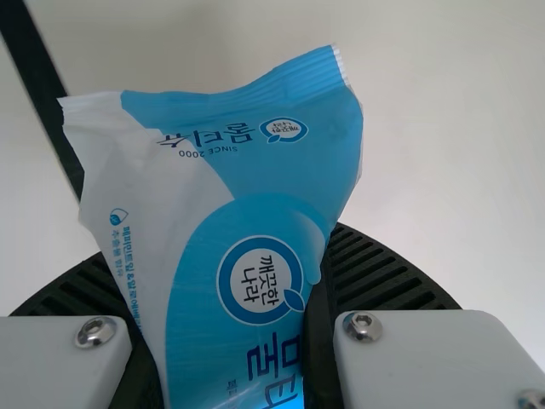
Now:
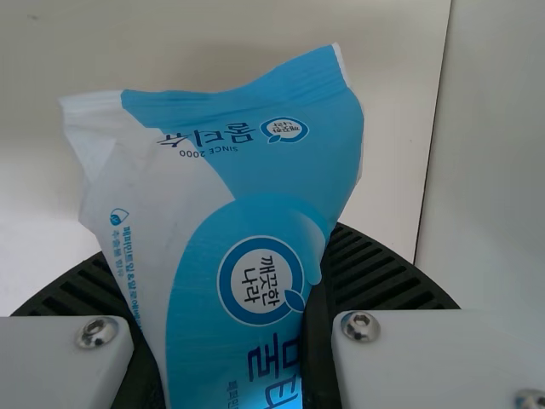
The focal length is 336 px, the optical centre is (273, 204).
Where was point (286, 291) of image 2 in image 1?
moved
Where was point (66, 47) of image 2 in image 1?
out of view
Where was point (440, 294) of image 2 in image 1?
on the gripper
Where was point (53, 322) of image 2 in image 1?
on the gripper
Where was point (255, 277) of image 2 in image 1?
moved
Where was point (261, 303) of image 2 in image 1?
moved
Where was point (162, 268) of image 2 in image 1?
moved
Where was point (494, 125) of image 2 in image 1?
out of view
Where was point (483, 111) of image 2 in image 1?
out of view
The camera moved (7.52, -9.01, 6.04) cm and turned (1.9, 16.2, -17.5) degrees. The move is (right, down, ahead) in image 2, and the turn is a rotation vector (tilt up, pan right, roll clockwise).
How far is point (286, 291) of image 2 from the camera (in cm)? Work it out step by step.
Match in image 1: it moved, so can't triangulate
Estimated depth: about 7.4 cm
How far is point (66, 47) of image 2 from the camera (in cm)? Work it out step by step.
Match in image 1: out of view, so can't triangulate
Estimated depth: about 11.4 cm
